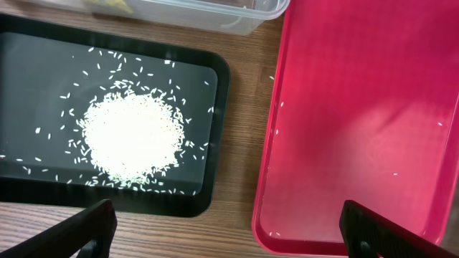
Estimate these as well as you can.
<question>In this image, how far are the gripper's fingertips from the black tray at pixel (64, 41)? No need to be exact.</question>
<answer>28cm.</answer>
<question>From fingertips to the red tray at pixel (362, 140), what's the distance? No need to be exact.</question>
<answer>30cm.</answer>
